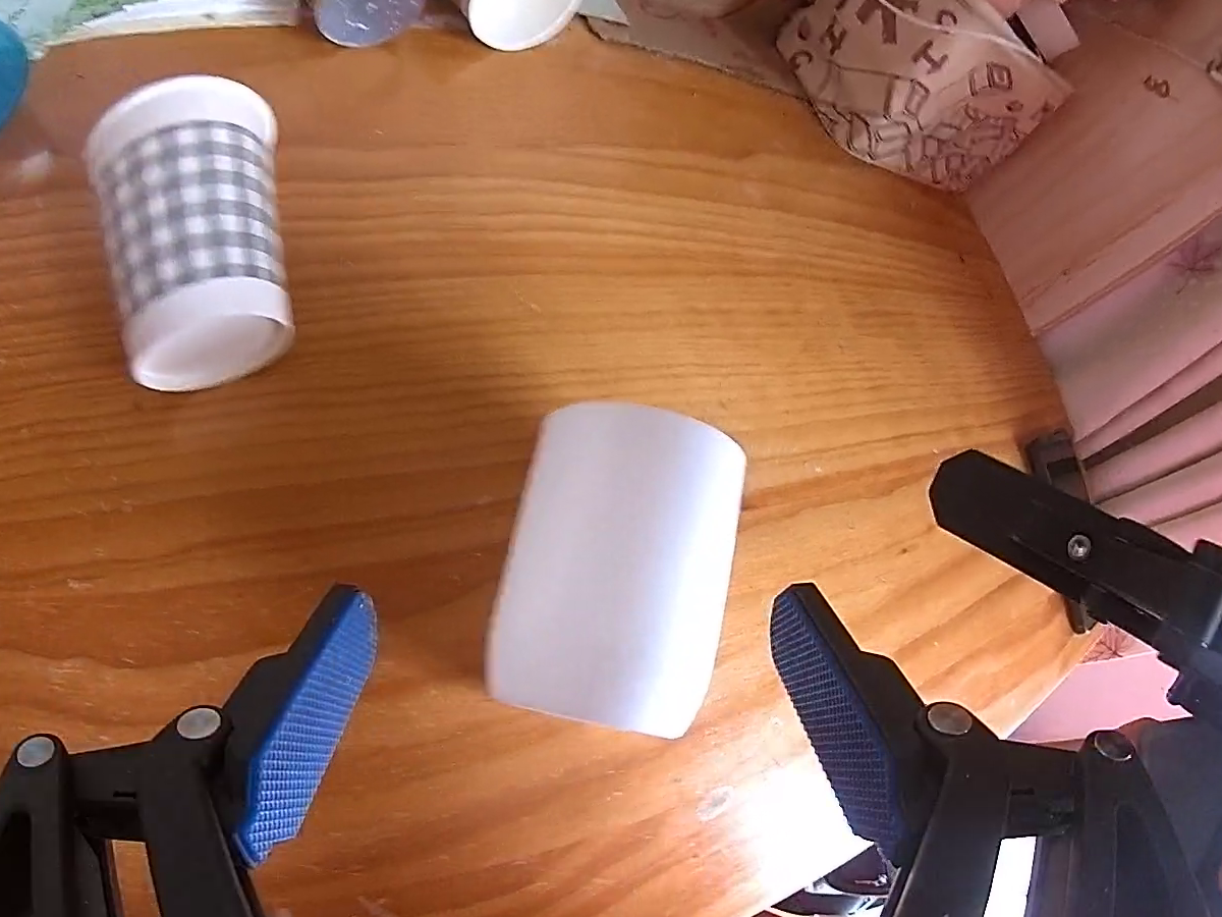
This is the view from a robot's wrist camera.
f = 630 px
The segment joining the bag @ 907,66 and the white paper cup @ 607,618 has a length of 420 millimetres.
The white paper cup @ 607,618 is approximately 65 millimetres in width.
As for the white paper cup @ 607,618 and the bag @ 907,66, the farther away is the bag.
